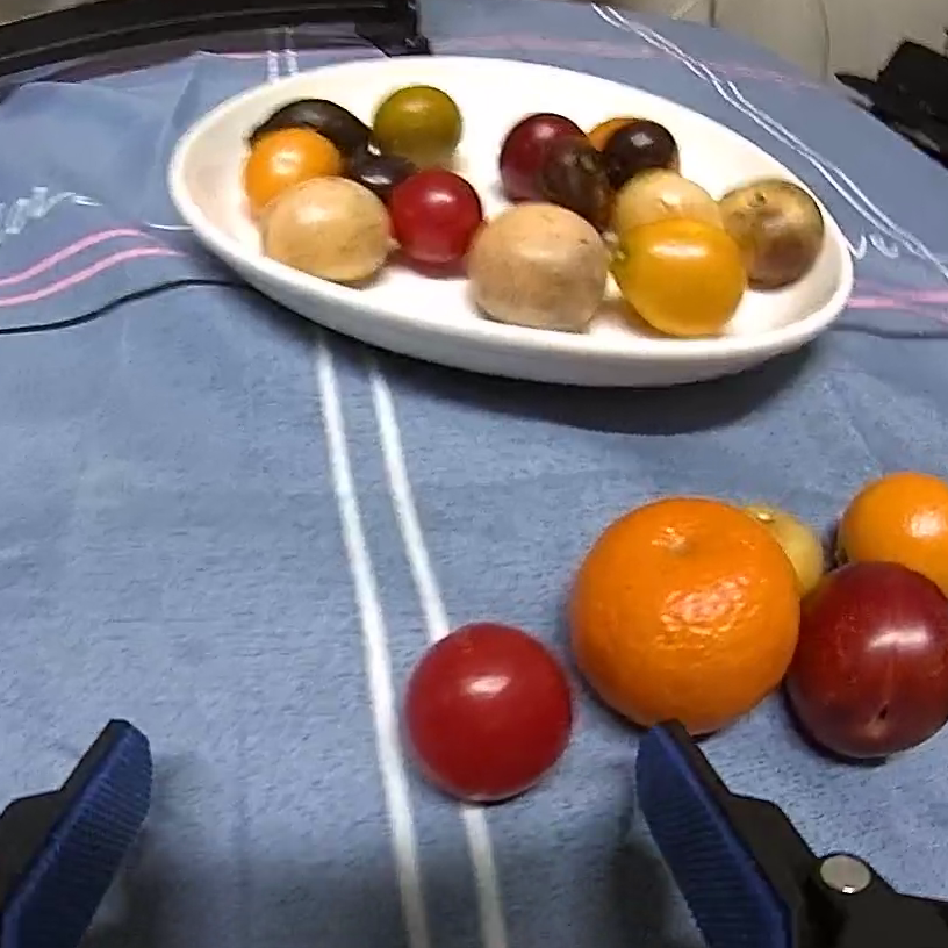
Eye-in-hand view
[request] Would a person facing the camera see the red plum to the right of the large tangerine at (683, 610)?
(A) no (B) yes
[reply] (A)
[request] Which vertical edge of the frame is not the closest one to the large tangerine at (683, 610), right or left?
(A) left (B) right
[reply] (A)
[request] If you swept your gaze across the photo from one side edge to the other, which edge, left or right, should you start from to reach the red plum as late as possible?
(A) right (B) left
[reply] (B)
